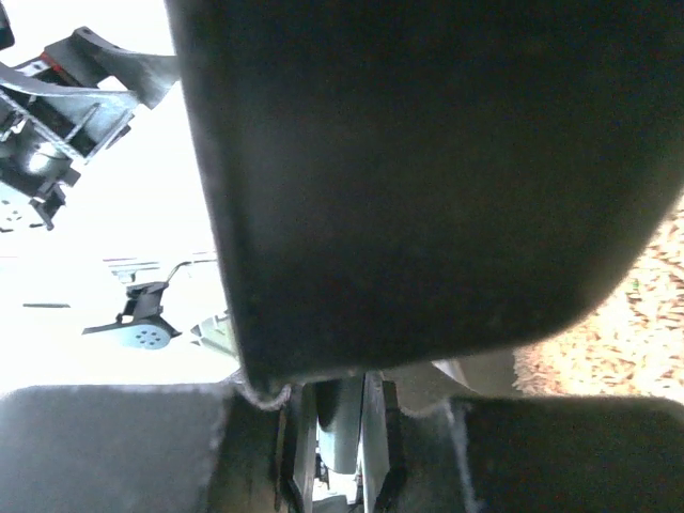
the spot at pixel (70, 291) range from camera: 22 inches.
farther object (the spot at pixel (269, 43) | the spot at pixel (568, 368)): The spot at pixel (568, 368).
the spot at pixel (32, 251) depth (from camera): 20 inches.
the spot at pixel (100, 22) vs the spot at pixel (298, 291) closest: The spot at pixel (298, 291).
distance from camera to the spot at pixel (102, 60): 17 inches.
